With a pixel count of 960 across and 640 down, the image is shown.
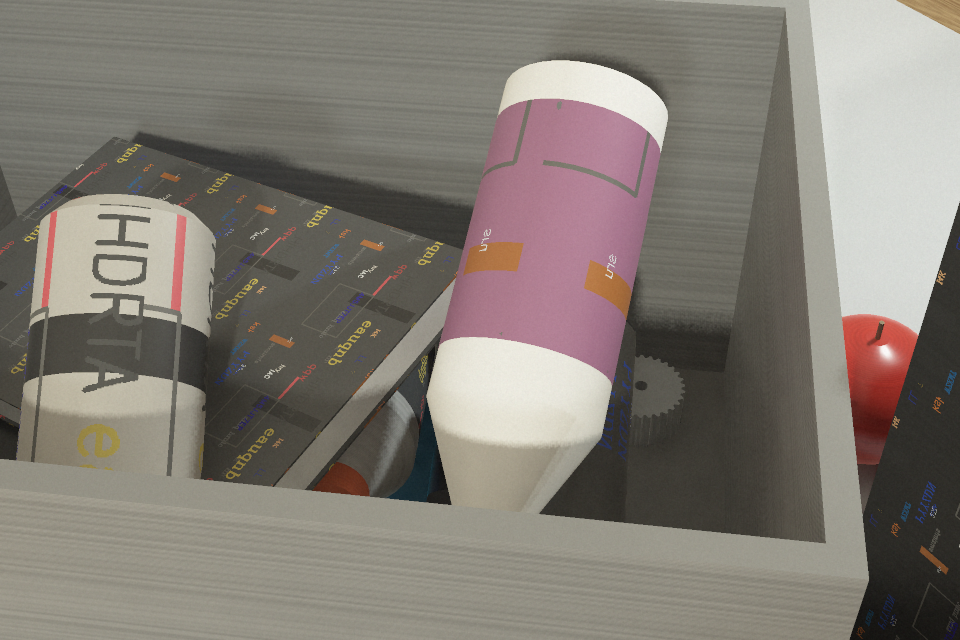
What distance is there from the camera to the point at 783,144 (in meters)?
0.492

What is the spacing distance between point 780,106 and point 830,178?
312 millimetres

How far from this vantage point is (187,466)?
0.414 metres

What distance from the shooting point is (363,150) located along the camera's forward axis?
1.996 ft

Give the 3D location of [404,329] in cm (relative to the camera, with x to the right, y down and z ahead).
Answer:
(-2.8, 0.3, 45.9)

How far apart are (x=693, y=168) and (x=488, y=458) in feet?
0.793

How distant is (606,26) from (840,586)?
300mm

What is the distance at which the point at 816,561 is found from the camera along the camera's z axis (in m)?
0.320

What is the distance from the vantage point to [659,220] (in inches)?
24.09

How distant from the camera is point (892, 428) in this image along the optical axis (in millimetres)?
465

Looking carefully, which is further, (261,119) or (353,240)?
(261,119)

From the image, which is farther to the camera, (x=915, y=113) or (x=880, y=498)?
(x=915, y=113)

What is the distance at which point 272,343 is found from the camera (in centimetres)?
46.6

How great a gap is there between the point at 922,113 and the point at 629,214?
0.516m

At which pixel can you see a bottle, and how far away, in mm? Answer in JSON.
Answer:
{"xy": [544, 283], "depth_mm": 406}

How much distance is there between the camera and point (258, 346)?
1.530 ft

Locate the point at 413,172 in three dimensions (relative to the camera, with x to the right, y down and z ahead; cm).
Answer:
(-3.2, -7.2, 61.3)

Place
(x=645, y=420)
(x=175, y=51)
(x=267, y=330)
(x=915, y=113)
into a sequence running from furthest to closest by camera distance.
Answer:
(x=915, y=113)
(x=645, y=420)
(x=175, y=51)
(x=267, y=330)
